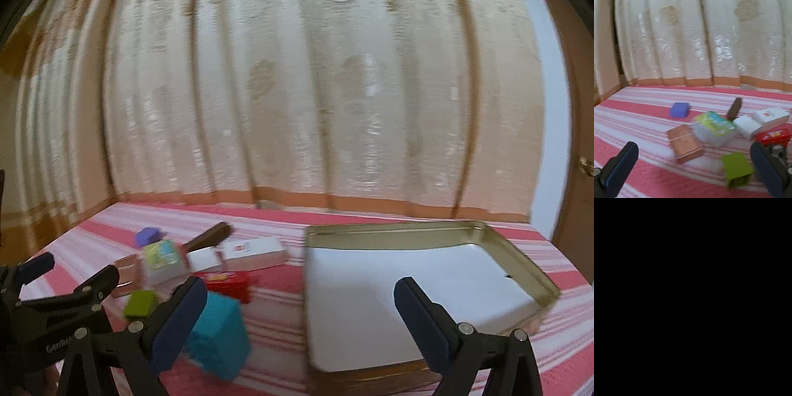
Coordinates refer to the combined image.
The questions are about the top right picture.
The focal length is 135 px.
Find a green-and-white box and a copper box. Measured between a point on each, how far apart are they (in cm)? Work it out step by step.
Green-and-white box: at (715, 128), depth: about 22.0 cm
Copper box: at (685, 142), depth: about 20.8 cm
Offset across the image: about 5.3 cm
Depth offset = 22.0 - 20.8 = 1.2 cm
Total distance = sqrt(offset across the image^2 + depth offset^2) = sqrt(5.3^2 + 1.2^2) = 5.4 cm
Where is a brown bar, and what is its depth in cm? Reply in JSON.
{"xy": [734, 108], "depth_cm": 27.6}
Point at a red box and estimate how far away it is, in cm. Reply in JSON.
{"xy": [774, 137], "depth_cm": 17.8}
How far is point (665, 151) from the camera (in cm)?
21.5
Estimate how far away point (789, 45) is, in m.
0.31
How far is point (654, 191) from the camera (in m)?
0.15
